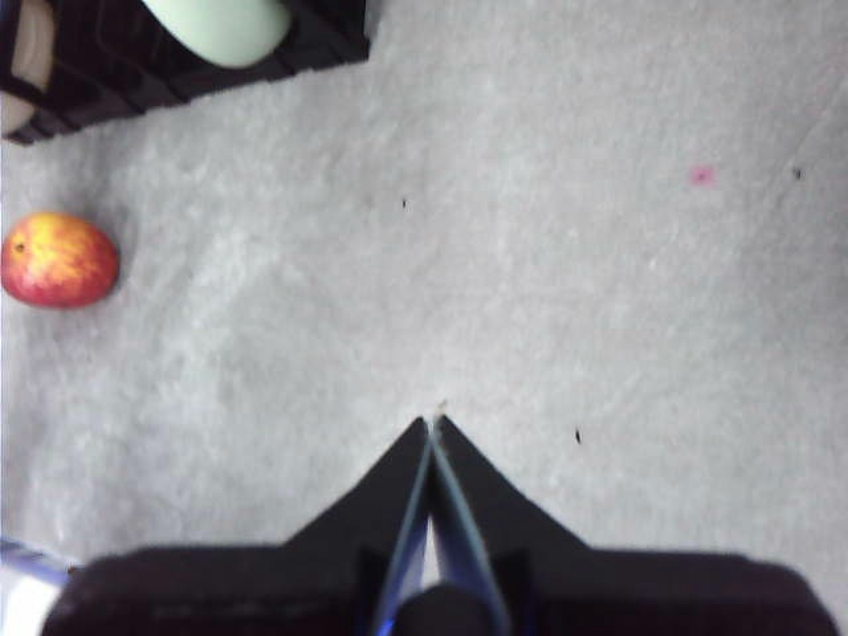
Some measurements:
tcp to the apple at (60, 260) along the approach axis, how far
Approx. 29.3 cm.
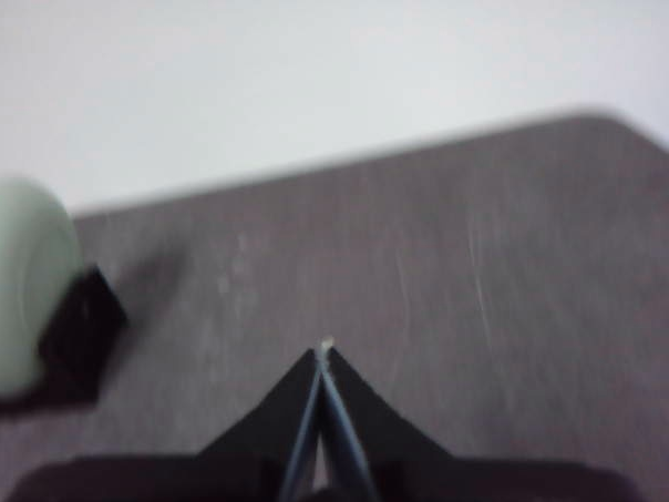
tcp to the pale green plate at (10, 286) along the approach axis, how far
Approx. 21.8 cm.
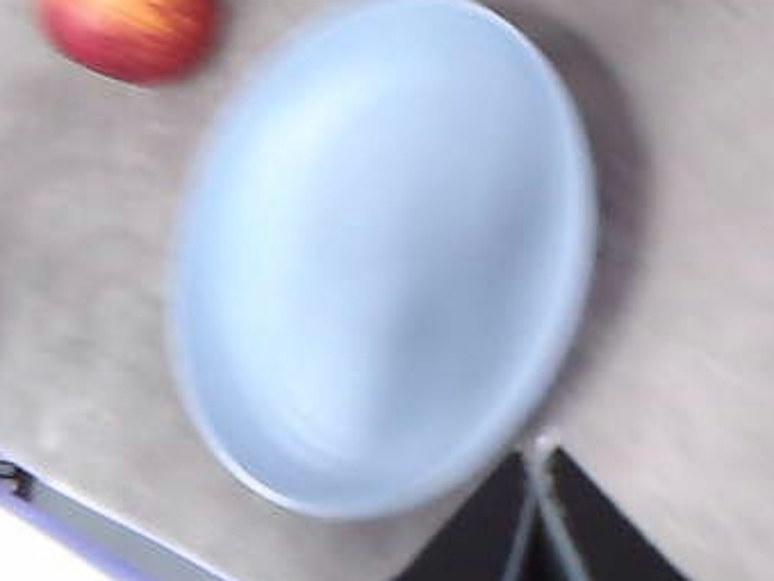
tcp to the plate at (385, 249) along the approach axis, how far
Approx. 27.3 cm.
